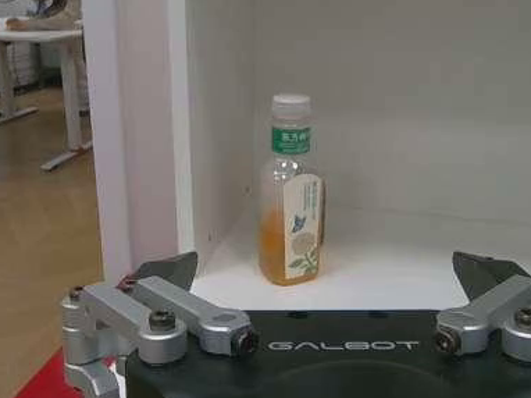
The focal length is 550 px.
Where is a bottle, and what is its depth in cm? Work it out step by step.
Pixel: (291, 188)
Edges: (289, 284), (294, 95)
Span in the image = √((294 - 289)² + (284 - 95)²) = 189 px
Actual span ≈ 20.5 cm
Distance from the camera = focal length · actual span / span in the image = 550 · 20.5 / 189 = 59.7 cm
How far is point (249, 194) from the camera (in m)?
0.800
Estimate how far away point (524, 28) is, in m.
0.688
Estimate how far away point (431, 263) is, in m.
0.654
